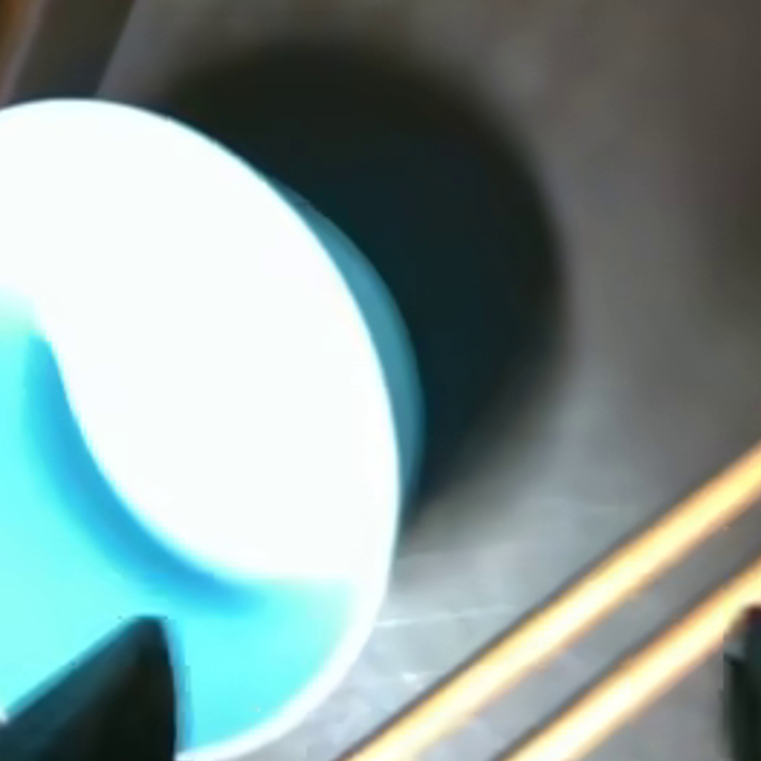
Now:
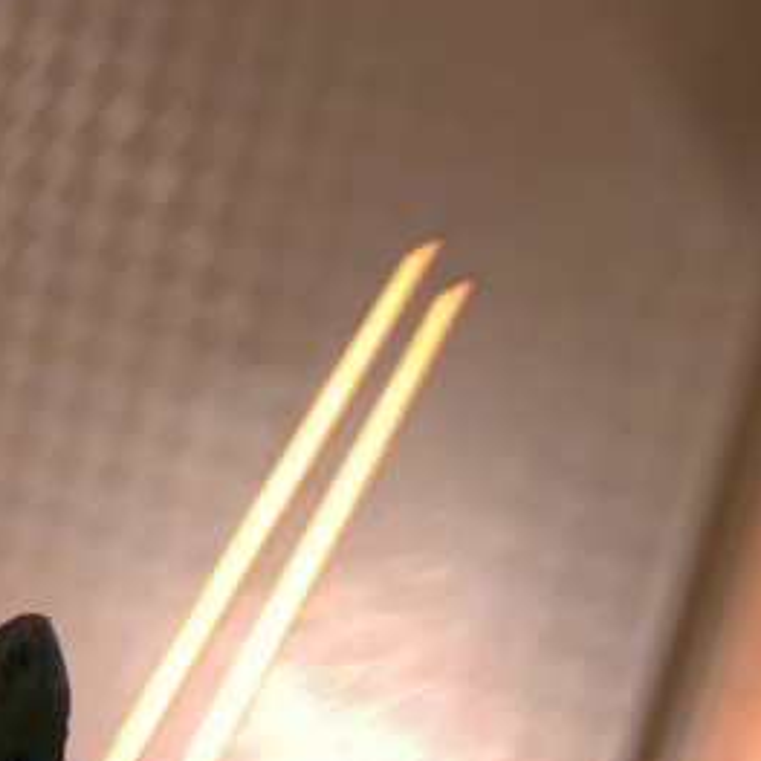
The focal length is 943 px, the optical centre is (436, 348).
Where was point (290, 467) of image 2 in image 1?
[606, 574]
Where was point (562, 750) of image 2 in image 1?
out of view
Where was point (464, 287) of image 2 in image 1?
out of view
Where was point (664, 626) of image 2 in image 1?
out of view
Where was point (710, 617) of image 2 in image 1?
out of view
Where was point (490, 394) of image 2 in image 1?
out of view
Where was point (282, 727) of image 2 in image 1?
out of view
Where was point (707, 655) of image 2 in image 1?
out of view
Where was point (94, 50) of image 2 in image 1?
out of view
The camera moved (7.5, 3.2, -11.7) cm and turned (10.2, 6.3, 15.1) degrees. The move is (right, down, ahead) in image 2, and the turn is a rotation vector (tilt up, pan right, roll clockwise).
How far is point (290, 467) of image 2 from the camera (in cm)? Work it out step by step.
Same point in image 1: (606, 574)
Lens distortion: small
With the camera's turn undone = (606, 574) rotated by (-10.2, -6.3, -15.1) degrees = (585, 712)
Parallax in x = 585 - 290 = 295 px
Pixels from centre = 585 - 436 = 149 px
Depth = (focal length × move right - pixels from centre × move ahead) / parallax = (943 × 7.5 - 149 × (-11.7)) / 295 = (7072.5 - (-1743.3)) / 295 = 8815.8 / 295 = 29.9 cm
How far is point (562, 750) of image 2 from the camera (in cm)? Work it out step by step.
Same point in image 1: out of view, so can't triangulate
Depth by eye ≈ 28.4 cm
